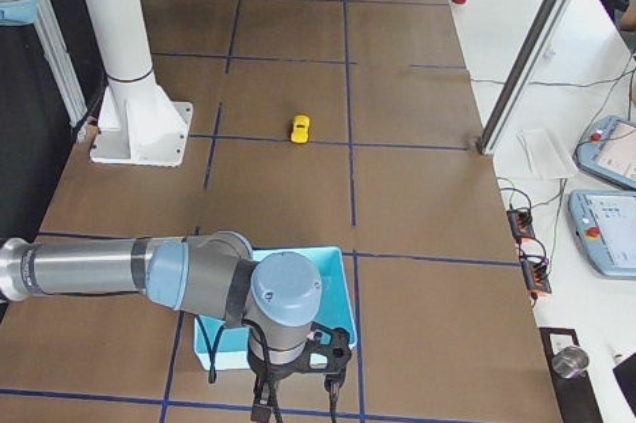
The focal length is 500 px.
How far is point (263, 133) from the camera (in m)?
1.491
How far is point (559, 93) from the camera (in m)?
1.773
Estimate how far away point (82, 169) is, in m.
1.401
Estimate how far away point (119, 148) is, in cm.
143.0
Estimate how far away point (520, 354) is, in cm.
108.5
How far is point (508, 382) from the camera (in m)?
1.049
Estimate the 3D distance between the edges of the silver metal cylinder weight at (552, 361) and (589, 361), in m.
0.081
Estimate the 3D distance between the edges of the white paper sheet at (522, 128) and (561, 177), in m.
0.220
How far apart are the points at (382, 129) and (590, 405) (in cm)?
89.3
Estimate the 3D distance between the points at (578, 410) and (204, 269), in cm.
93.1
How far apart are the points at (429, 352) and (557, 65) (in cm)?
142.3
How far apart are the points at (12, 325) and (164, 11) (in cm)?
132.9
